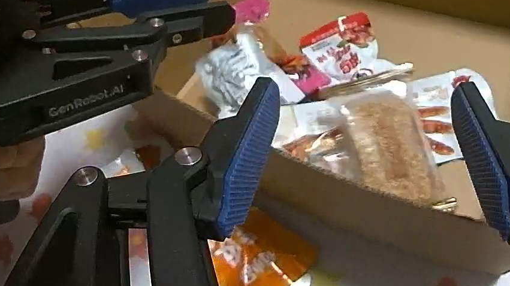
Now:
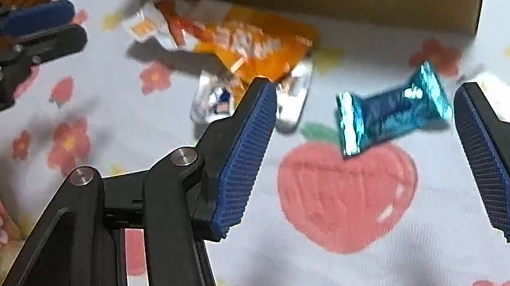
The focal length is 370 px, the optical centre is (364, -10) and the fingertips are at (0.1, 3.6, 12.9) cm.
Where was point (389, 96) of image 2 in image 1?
out of view
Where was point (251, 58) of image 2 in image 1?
[238, 282]
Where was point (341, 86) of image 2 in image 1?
out of view
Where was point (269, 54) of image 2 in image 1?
[259, 276]
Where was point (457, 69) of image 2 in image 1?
out of view
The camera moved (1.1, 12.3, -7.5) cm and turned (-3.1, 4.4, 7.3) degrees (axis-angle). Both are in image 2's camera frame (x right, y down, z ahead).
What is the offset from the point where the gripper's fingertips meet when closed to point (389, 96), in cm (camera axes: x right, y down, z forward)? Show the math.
Match in image 1: out of view, so can't triangulate
Depth by eye: about 21.3 cm
Right of the camera: about 1.5 cm
Down from the camera: about 6.3 cm
Offset = (right, down, depth) - fingertips = (1.5, 6.3, 21.3) - (0.1, 3.6, 12.9) = (1.4, 2.7, 8.4) cm
Would the fingertips close on that exact spot? no
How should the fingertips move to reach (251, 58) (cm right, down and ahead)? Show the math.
Match in image 1: (238, 282)
Lens distortion: too large to triangulate
Depth by eye: about 24.0 cm
Right of the camera: about -7.7 cm
Down from the camera: about 4.7 cm
Offset = (right, down, depth) - fingertips = (-7.7, 4.7, 24.0) - (0.1, 3.6, 12.9) = (-7.8, 1.1, 11.1) cm
Would the fingertips close on that exact spot? no
